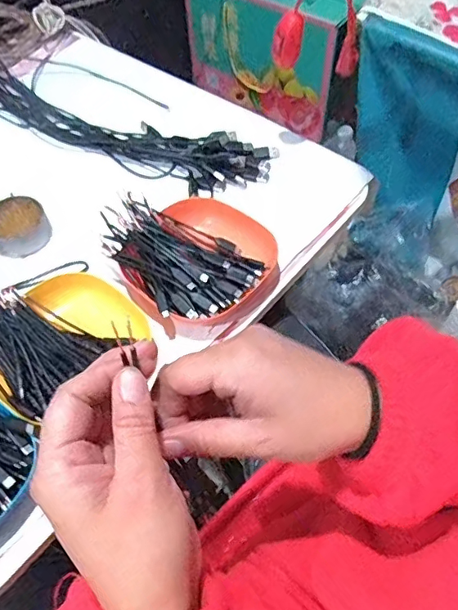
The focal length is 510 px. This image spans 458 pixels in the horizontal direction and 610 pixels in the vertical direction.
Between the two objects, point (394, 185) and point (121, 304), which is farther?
point (394, 185)

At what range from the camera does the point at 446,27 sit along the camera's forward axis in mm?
727

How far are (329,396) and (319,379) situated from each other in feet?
0.035

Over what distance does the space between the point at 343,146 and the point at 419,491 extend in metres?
0.960

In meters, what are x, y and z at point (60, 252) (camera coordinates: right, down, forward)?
(-0.178, -0.054, 0.557)

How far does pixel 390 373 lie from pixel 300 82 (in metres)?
0.835

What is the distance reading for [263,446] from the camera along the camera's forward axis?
26.1 cm

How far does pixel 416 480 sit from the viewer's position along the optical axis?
0.832ft

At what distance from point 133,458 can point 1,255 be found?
1.302 ft

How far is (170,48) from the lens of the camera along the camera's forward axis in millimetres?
1063

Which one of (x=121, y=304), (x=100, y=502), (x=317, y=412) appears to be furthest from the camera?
(x=121, y=304)

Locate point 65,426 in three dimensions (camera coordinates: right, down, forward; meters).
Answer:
(-0.076, 0.057, 0.239)

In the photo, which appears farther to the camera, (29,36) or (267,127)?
(29,36)

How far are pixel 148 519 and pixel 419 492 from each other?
0.138m

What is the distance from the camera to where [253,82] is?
1047 millimetres

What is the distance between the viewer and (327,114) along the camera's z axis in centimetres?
106.2

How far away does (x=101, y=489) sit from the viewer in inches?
9.01

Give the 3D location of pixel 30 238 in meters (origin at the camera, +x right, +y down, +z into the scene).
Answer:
(-0.208, -0.068, 0.557)

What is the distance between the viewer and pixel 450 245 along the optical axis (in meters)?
0.942

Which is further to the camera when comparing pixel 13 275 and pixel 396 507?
pixel 13 275

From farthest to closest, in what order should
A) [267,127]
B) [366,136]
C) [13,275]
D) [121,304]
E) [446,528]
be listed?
[366,136] > [267,127] > [13,275] > [121,304] > [446,528]

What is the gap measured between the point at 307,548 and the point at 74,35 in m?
0.770

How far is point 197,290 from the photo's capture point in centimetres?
47.6
